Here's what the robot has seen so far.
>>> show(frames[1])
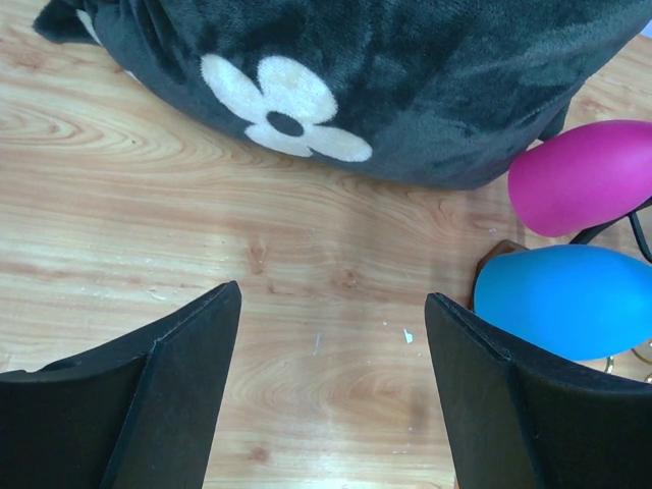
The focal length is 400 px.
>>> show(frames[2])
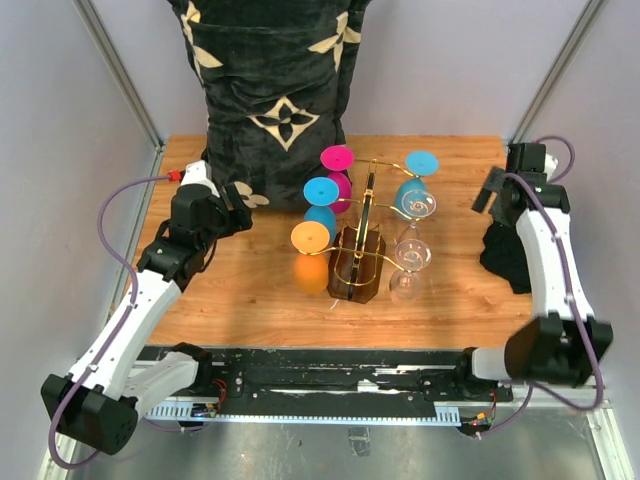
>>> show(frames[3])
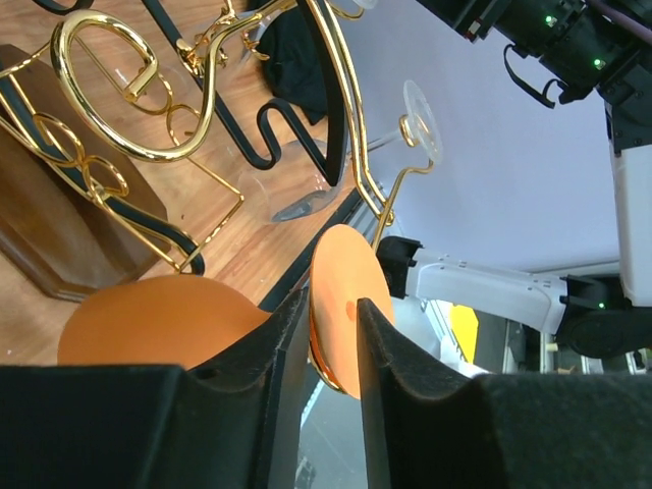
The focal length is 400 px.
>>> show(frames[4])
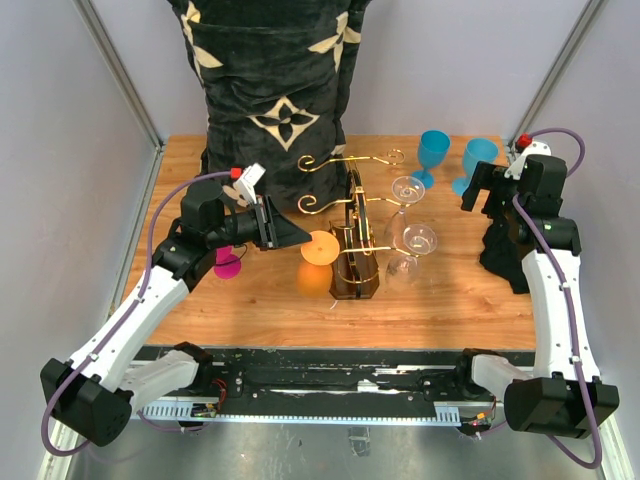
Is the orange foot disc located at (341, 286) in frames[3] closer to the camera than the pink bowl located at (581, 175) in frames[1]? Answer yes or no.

Yes.

